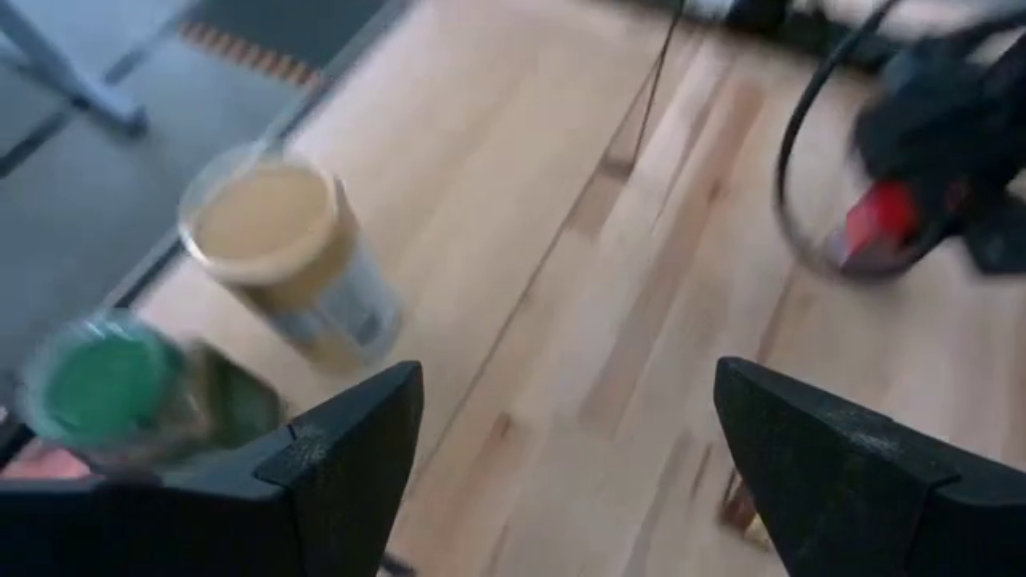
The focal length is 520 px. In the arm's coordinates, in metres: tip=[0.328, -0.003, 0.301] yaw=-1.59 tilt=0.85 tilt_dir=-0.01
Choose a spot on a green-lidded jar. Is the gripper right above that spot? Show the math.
Green-lidded jar: at (140, 399)
Going straight down, the gripper lands at: (533, 522)
Error right in the image ≈ -0.133 m
Error up in the image ≈ 0.013 m
Image right, in the arm's axes = (cos(yaw), sin(yaw)) = (cos(-1.59), sin(-1.59)) = (-0.019, -1.000)
Image up, in the arm's axes = (-sin(yaw), cos(yaw)) = (1.000, -0.019)
Move = error right · image right + error up · image up = -0.133 · (-0.019, -1.000) + 0.013 · (1.000, -0.019) = (0.016, 0.133) m
New position = tip + move = (0.328, -0.003) + (0.016, 0.133) = (0.344, 0.130) m
Length of the move = √(0.016² + 0.133²) = 0.134 m
Lined up (within 0.02 m)? 0.134 ≥ 0.02, so no
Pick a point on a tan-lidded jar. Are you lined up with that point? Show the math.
Tan-lidded jar: at (268, 229)
Going straight down, the gripper lands at: (533, 522)
Error right in the image ≈ -0.103 m
Error up in the image ≈ 0.077 m
Image right, in the arm's axes = (cos(yaw), sin(yaw)) = (cos(-1.59), sin(-1.59)) = (-0.019, -1.000)
Image up, in the arm's axes = (-sin(yaw), cos(yaw)) = (1.000, -0.019)
Move = error right · image right + error up · image up = -0.103 · (-0.019, -1.000) + 0.077 · (1.000, -0.019) = (0.079, 0.102) m
New position = tip + move = (0.328, -0.003) + (0.079, 0.102) = (0.407, 0.099) m
Length of the move = √(0.079² + 0.102²) = 0.129 m
Lined up (within 0.02 m)? 0.129 ≥ 0.02, so no
